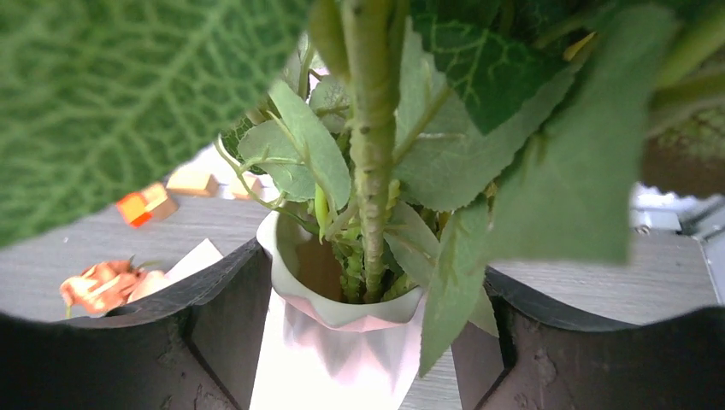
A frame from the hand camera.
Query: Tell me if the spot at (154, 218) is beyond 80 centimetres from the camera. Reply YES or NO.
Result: NO
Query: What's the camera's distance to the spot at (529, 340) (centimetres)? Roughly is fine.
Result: It's about 7 centimetres away.
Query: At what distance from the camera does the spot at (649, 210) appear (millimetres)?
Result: It's about 382 millimetres away.
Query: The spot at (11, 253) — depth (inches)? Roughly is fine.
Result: Somewhere near 16 inches.
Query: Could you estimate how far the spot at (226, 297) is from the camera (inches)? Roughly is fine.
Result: Approximately 4 inches.
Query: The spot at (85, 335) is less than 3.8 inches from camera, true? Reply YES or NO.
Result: YES
